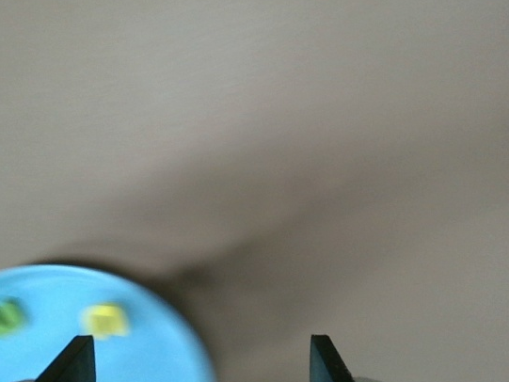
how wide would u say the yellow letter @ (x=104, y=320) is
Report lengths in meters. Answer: Somewhere near 0.030 m.
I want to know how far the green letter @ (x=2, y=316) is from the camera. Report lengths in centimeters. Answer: Approximately 24.8 cm.
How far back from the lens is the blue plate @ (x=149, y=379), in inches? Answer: Somewhere near 10.4 in.
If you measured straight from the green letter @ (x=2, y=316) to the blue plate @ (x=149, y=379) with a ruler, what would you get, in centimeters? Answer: 11.1 cm or so.
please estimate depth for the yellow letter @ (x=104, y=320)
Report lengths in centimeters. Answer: Close to 25.1 cm.
